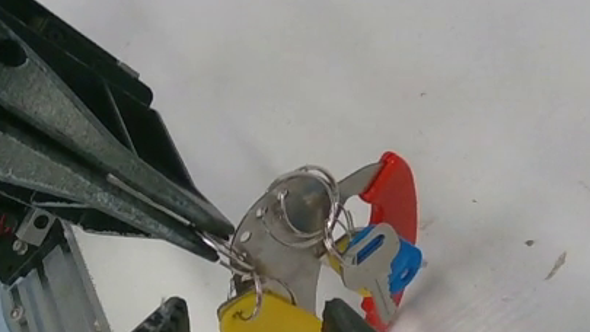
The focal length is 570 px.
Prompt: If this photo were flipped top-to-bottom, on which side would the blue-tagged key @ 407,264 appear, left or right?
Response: right

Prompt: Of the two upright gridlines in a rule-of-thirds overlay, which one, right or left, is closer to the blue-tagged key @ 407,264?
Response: right

